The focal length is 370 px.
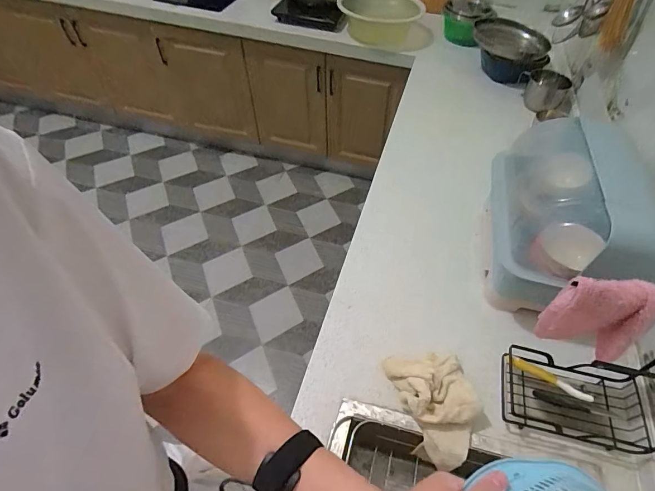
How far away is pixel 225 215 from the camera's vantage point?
2077mm

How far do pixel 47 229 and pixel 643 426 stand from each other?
2.691ft

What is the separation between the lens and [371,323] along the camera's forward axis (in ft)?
2.509

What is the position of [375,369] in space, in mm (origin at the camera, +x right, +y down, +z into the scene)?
(93, 234, 693)

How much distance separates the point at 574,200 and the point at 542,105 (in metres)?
0.727

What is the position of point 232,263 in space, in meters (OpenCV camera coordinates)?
(-0.434, 0.084, 1.805)

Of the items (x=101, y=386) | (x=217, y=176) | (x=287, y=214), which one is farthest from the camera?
(x=217, y=176)

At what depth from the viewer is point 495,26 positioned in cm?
144.3

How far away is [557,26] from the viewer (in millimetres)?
1133

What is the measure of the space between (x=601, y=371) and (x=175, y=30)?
85.83 inches

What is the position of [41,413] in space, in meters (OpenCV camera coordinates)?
(-0.156, 0.093, 0.225)

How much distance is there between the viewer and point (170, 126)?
2.245m

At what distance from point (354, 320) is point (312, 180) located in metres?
1.524

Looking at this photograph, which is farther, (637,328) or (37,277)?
(637,328)

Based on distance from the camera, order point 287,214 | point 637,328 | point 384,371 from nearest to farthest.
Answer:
point 637,328
point 384,371
point 287,214

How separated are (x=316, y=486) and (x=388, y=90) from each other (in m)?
1.717

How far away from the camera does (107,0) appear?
200.4 centimetres

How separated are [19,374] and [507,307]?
77.0 centimetres

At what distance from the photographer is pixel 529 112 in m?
1.267

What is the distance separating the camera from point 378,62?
1.608 metres

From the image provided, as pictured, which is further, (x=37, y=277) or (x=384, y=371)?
(x=384, y=371)

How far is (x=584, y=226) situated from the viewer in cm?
66.4

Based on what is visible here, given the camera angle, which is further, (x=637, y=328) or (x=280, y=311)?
(x=280, y=311)
